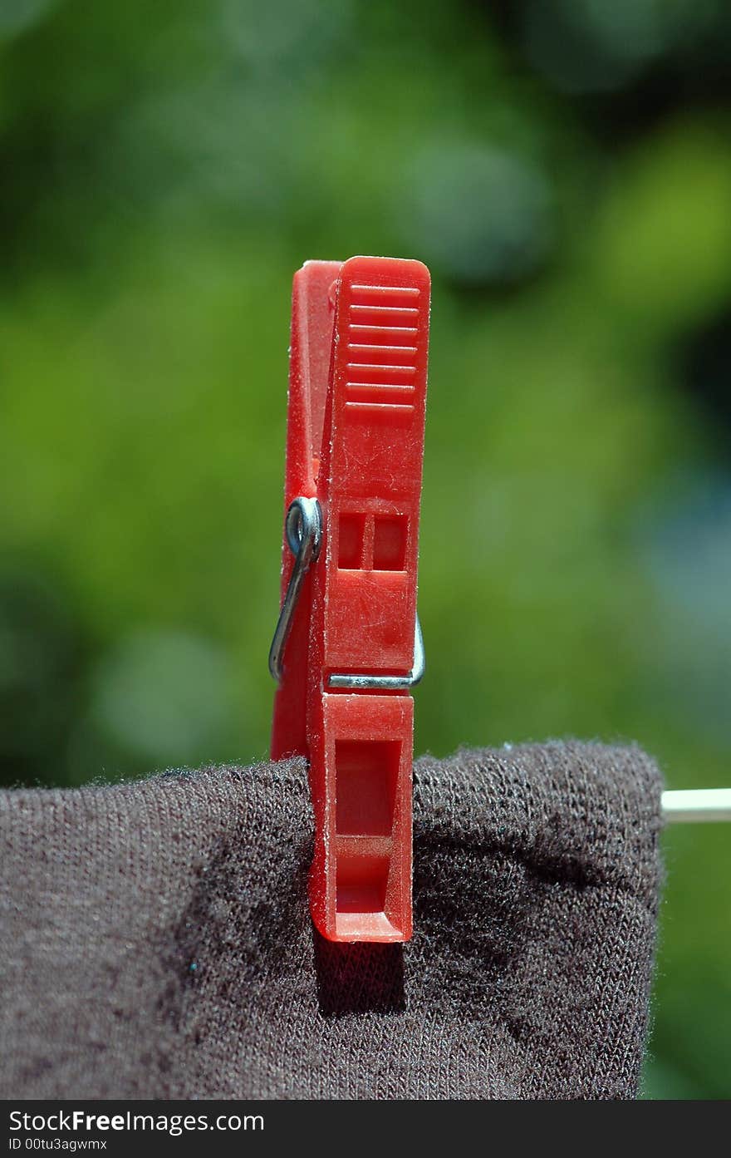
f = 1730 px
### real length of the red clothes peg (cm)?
7.4 centimeters

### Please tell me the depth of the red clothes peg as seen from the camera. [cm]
18.8 centimeters

